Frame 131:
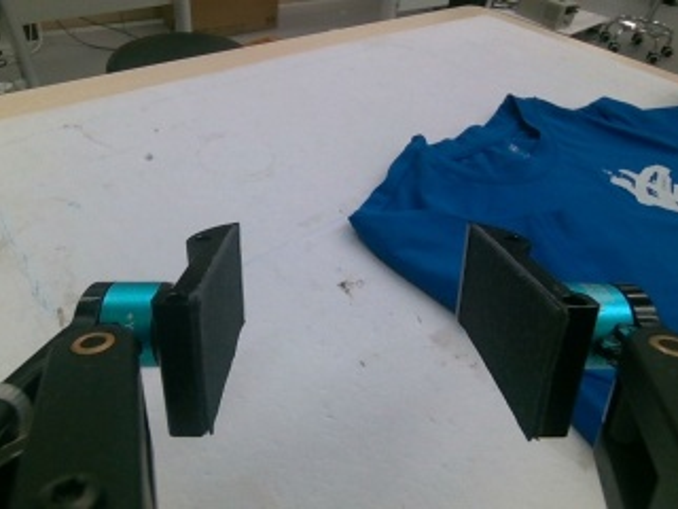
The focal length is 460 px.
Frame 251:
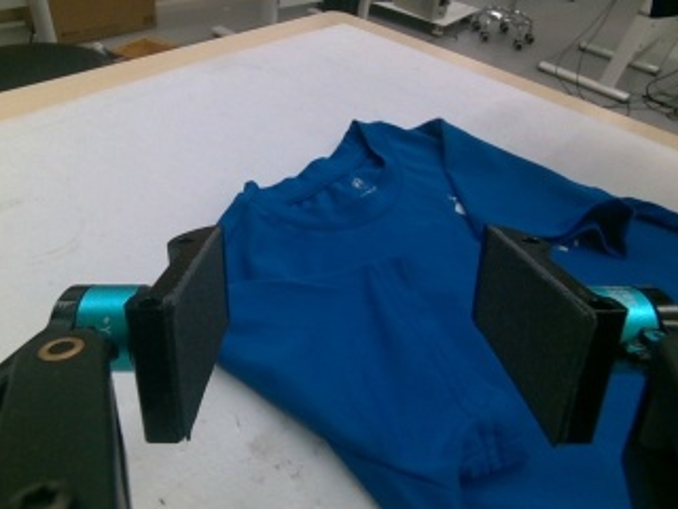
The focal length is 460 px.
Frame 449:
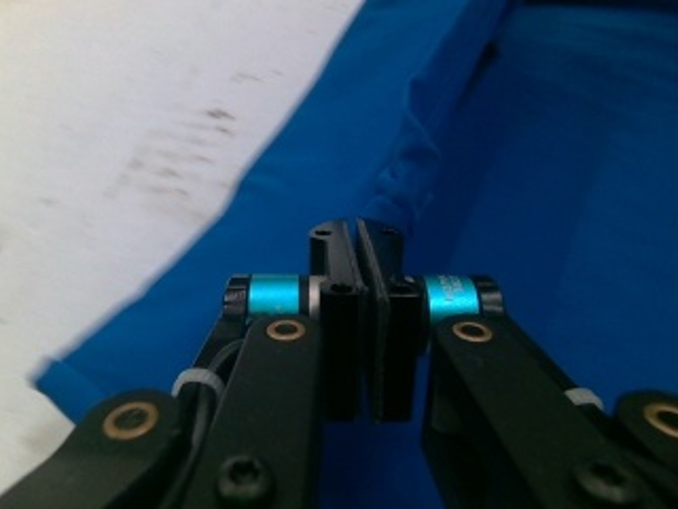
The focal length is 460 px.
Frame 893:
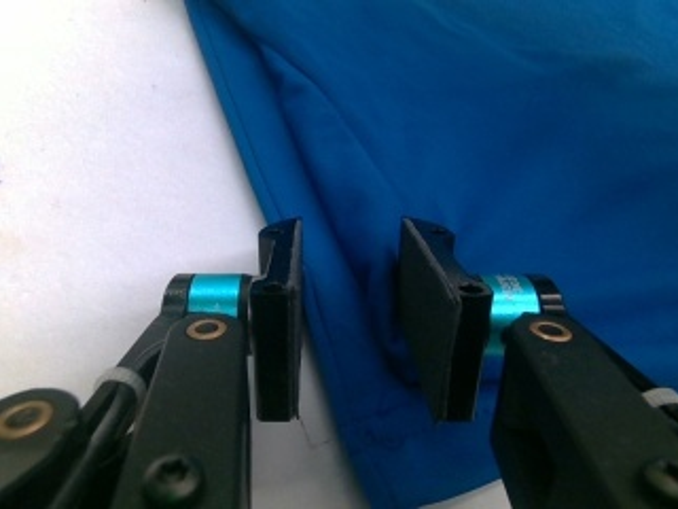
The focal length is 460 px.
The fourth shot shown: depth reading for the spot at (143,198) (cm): 11.9
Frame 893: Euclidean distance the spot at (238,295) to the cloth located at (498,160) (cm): 10.5
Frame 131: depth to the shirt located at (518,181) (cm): 31.0
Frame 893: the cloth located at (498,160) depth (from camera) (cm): 14.9
